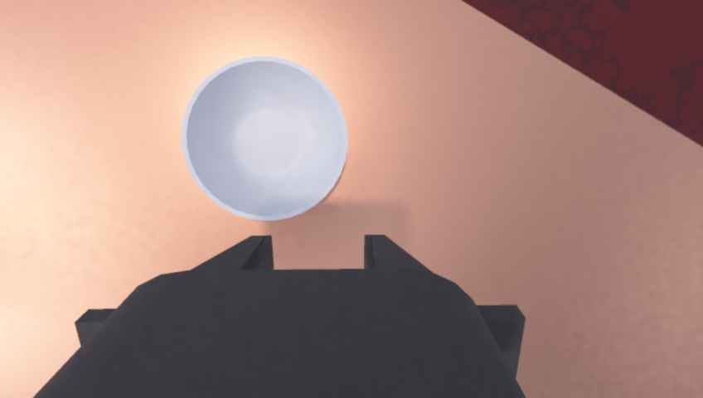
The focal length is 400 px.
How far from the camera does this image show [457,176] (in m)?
0.301

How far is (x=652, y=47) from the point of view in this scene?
43.42 inches

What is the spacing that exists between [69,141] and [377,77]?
21.0 centimetres

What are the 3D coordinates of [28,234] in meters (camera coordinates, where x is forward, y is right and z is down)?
(0.260, -0.211, 0.023)

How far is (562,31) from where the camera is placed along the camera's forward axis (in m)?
1.057

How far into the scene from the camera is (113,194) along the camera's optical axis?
26.5 centimetres

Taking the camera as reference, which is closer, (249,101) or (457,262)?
(249,101)

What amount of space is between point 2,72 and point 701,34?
1.540 m

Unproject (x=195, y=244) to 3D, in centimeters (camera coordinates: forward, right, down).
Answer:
(27.7, -10.9, 3.2)

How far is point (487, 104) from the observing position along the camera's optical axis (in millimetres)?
299

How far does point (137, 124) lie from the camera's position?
0.863ft

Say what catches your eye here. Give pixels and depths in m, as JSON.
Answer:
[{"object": "bowl", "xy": [264, 138], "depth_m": 0.273}]

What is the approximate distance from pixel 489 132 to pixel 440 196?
6.2cm

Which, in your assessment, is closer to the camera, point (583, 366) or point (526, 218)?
point (526, 218)

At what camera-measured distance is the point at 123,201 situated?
267mm

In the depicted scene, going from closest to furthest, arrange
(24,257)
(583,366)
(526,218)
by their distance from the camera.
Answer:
1. (24,257)
2. (526,218)
3. (583,366)

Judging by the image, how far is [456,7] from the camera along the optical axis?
0.944 ft

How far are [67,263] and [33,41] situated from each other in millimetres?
143
